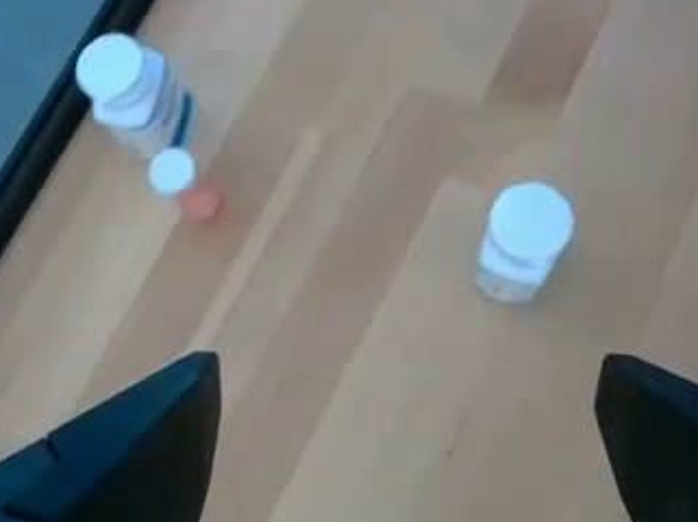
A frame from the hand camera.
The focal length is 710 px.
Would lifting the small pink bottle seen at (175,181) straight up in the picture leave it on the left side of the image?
Yes.

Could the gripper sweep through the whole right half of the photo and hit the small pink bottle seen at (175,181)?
No.

